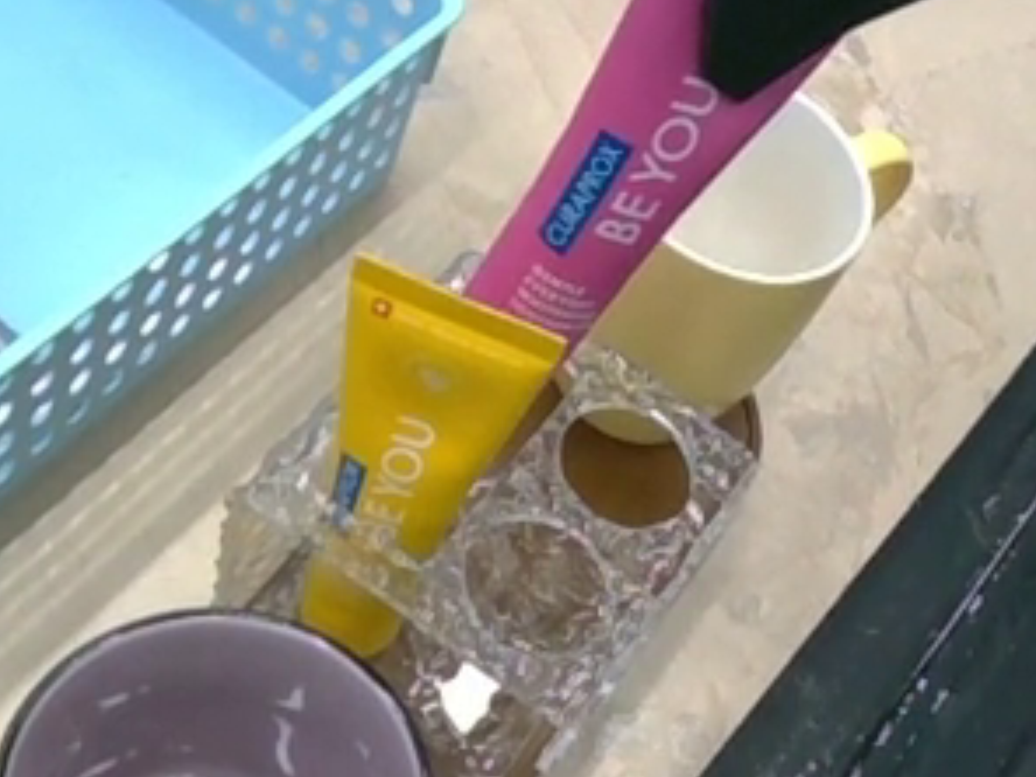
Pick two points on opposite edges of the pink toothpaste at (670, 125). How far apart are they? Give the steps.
True size ≈ 3.2 cm
Endpoints: (590, 80), (730, 159)
Apparent size = √((730 - 590)² + (159 - 80)²) = 161 px
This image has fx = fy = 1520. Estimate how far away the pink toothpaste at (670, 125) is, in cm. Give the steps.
Distance from the camera = focal length × true size / apparent size = 1520 × 3.2 / 161 = 30.2 cm
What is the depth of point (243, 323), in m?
0.503
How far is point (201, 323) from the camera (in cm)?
48.4
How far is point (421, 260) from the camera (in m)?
0.540
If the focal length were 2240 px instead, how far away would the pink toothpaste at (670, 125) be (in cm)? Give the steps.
Distance from the camera = focal length × true size / apparent size = 2240 × 3.2 / 161 = 44.5 cm
